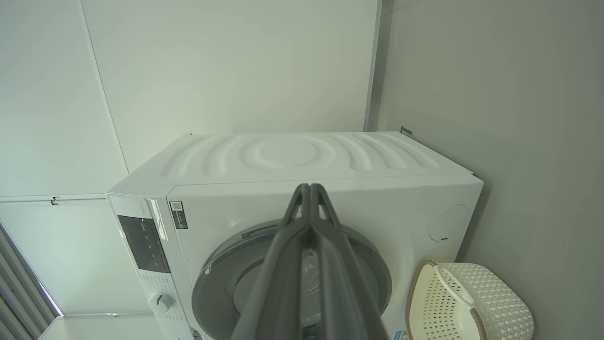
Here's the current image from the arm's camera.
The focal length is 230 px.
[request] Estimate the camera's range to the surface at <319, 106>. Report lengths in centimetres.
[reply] Estimated at 106.3 centimeters.
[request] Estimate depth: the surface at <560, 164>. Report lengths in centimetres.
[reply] The depth is 38.9 centimeters.
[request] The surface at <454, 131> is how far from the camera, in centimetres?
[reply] 64.7 centimeters.
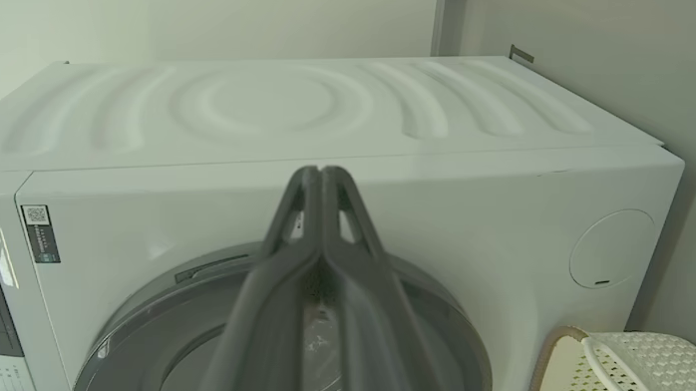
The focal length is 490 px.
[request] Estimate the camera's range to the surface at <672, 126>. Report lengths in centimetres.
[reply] Estimated at 60.3 centimeters.
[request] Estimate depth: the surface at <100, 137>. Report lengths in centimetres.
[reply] The depth is 53.5 centimeters.
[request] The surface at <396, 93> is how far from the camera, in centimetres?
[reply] 75.2 centimeters.
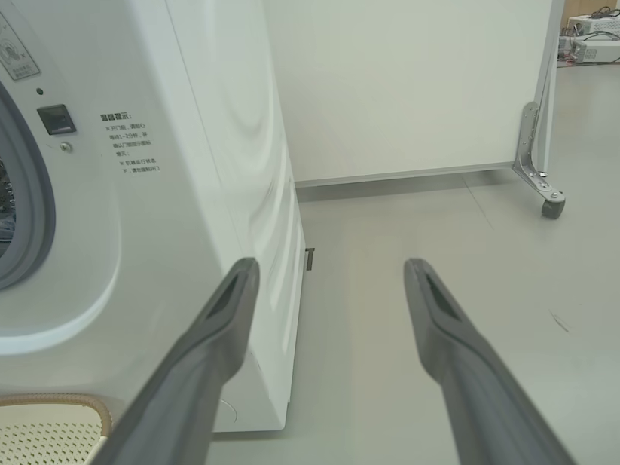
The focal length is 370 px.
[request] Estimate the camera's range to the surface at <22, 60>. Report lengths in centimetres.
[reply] Estimated at 27.4 centimeters.
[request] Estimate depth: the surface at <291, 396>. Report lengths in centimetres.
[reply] The depth is 58.8 centimeters.
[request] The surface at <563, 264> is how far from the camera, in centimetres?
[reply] 76.1 centimeters.
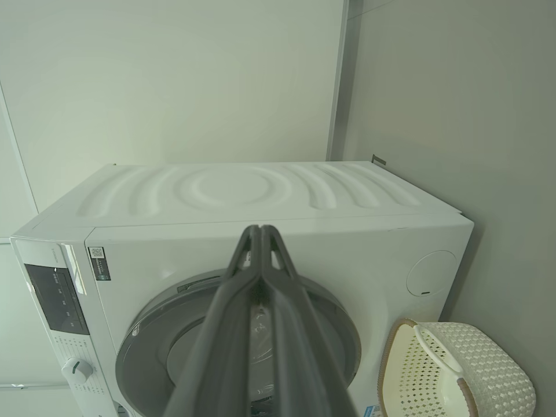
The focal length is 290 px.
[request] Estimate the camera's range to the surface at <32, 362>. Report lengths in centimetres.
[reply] Estimated at 116.1 centimeters.
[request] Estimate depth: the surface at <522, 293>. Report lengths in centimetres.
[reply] The depth is 48.5 centimeters.
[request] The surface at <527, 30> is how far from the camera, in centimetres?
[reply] 49.9 centimeters.
